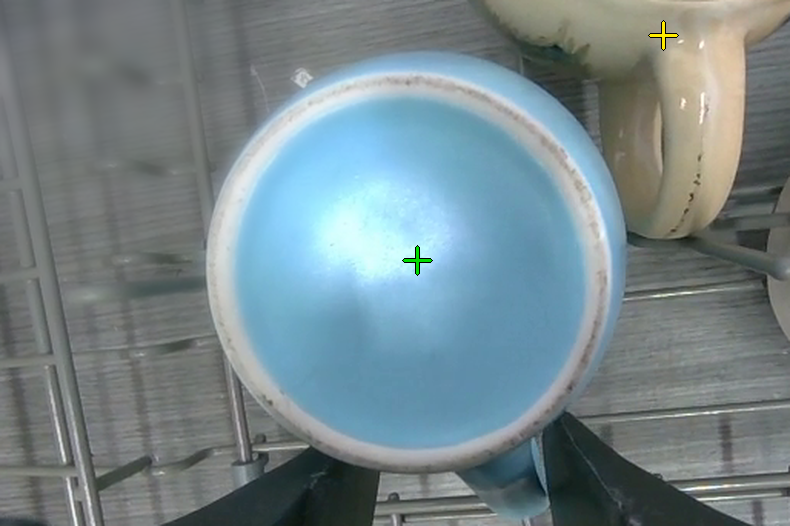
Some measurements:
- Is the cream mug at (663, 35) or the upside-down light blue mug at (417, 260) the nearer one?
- the upside-down light blue mug
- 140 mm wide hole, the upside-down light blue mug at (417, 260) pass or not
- yes
